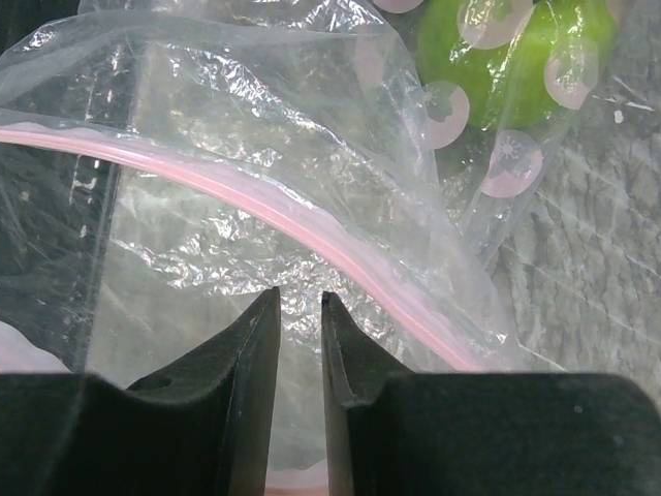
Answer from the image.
nearer of point column 481, row 269 and point column 412, row 248 ... point column 412, row 248
sensor-to-point column 104, row 296 distance ... 8 in
point column 138, row 217 distance to camera ... 8 in
point column 368, row 149 distance from lens ... 8 in
point column 406, row 209 depth ... 8 in
viewer distance to point column 237, row 26 ... 8 in
